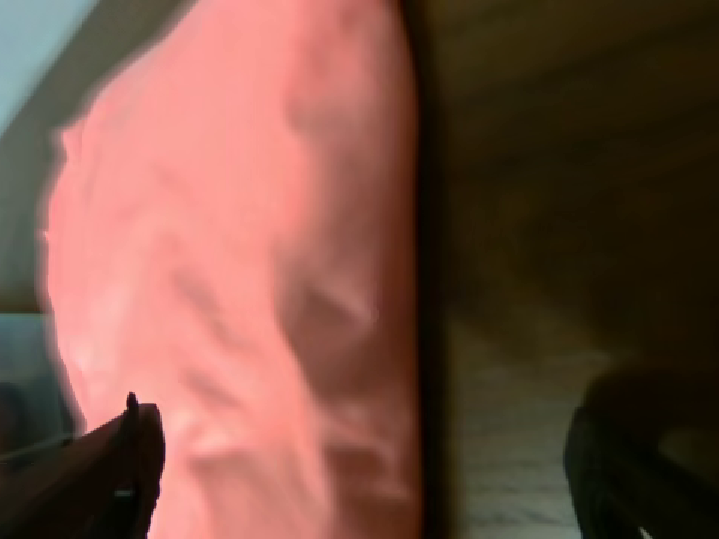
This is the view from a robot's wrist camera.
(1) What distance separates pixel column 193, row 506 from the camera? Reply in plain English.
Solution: From the viewpoint of this photo, pixel column 193, row 506 is 5.6 inches away.
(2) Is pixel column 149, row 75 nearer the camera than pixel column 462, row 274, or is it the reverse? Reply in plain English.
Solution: Comparing how far pixel column 149, row 75 and pixel column 462, row 274 are from the camera, the nearer is pixel column 462, row 274.
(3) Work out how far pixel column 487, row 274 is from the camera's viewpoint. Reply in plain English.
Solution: From the lens, pixel column 487, row 274 is about 4.4 inches away.
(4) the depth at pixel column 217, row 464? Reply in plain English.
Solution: The depth at pixel column 217, row 464 is 5.4 inches.
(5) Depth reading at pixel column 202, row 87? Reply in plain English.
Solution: The range from the camera to pixel column 202, row 87 is 5.7 inches.
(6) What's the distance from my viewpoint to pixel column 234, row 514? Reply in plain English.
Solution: The camera sees pixel column 234, row 514 at a depth of 5.2 inches.
